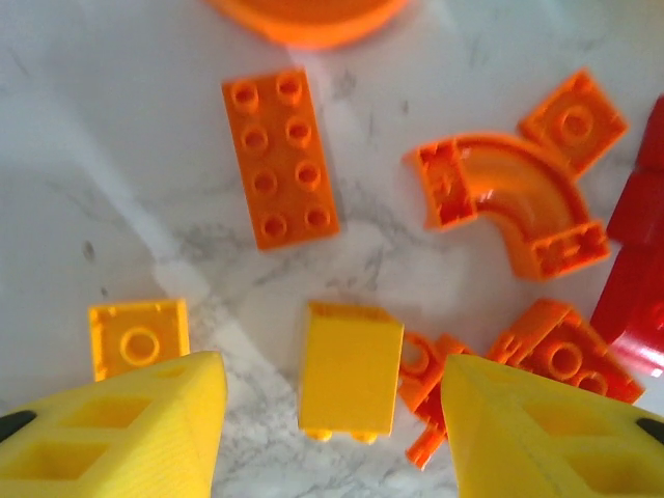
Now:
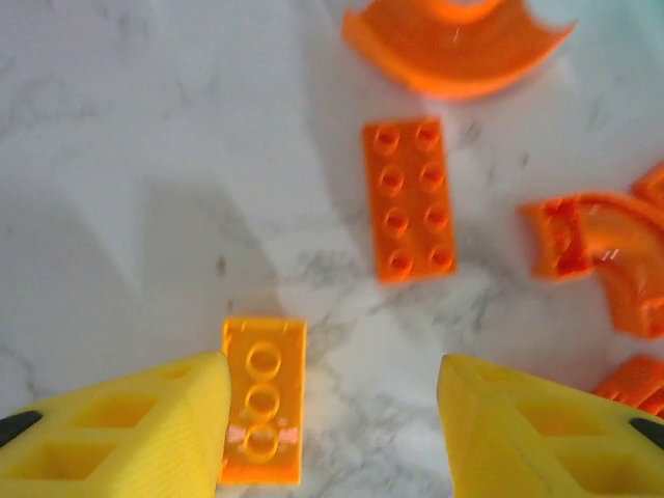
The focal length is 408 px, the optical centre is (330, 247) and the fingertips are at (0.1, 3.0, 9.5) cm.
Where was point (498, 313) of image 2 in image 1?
[395, 271]
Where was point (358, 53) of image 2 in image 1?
[213, 7]
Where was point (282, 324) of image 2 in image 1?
[154, 305]
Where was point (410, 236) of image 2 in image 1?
[282, 197]
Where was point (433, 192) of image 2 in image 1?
[302, 149]
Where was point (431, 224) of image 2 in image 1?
[303, 183]
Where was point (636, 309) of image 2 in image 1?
[529, 250]
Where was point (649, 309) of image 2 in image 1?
[541, 248]
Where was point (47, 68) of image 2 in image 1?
out of view
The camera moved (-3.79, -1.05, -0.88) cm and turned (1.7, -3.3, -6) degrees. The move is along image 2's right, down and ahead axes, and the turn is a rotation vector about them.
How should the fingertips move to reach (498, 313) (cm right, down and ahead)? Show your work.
Same point in image 1: (395, 271)
Lens distortion: small
Without the rotation = (395, 271) rotated by (-1.7, 3.3, 6) degrees = (416, 291)
Disparity in x = 416 - 498 = -82 px
Pixels from centre = 416 - 330 = 86 px
Depth = (focal length × move right - pixels from centre × move ahead) / disparity = (408 × (-3.79) - 86 × (-0.88)) / (-82) = (-1546.32 - (-75.68)) / (-82) = -1470.64 / (-82) = 17.9 cm
Right of the camera = (x - centre x) × depth / focal length = (498 - 330) × 17.9 / 408 = 7.4 cm
Down from the camera = (y - centre y) × depth / focal length = (313 - 247) × 17.9 / 408 = 2.9 cm
From the fingertips = (right, down, depth) - fingertips = (7.4, 2.9, 17.9) - (0.1, 3.0, 9.5) = (7.3, -0.1, 8.4) cm
Between the fingers? no
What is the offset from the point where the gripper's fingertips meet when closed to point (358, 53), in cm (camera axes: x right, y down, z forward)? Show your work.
Same point in image 1: (213, 7)
Lens distortion: small
Without the rotation = (213, 7) rotated by (-1.7, 3.3, 6) degrees = (264, 17)
Disparity in x = 264 - 358 = -94 px
Pixels from centre = 264 - 330 = -66 px
Depth = (focal length × move right - pixels from centre × move ahead) / disparity = (408 × (-3.79) - (-66) × (-0.88)) / (-94) = (-1546.32 - 58.08) / (-94) = -1604.4 / (-94) = 17.1 cm
Right of the camera = (x - centre x) × depth / focal length = (358 - 330) × 17.1 / 408 = 1.2 cm
Down from the camera = (y - centre y) × depth / focal length = (53 - 247) × 17.1 / 408 = -8.1 cm
From the fingertips = (right, down, depth) - fingertips = (1.2, -8.1, 17.1) - (0.1, 3.0, 9.5) = (1.1, -11.1, 7.6) cm
Between the fingers? no
